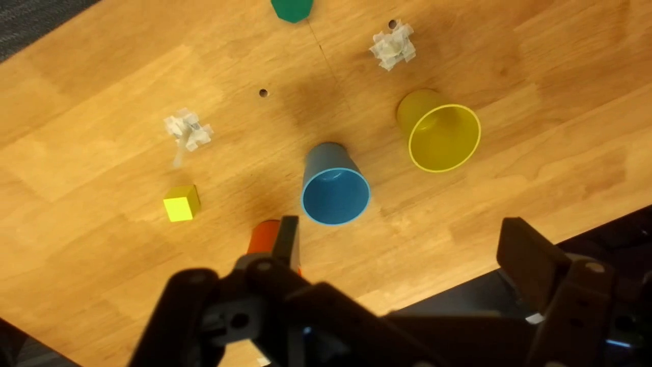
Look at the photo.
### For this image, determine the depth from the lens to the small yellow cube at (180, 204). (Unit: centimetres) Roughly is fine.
46 centimetres

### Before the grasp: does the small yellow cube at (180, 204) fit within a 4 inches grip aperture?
yes

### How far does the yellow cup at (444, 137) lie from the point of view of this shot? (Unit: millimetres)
435 millimetres

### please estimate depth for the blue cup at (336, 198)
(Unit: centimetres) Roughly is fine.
46 centimetres

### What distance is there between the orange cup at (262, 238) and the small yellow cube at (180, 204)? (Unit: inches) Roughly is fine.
4 inches

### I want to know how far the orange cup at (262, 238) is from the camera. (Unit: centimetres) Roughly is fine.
48 centimetres

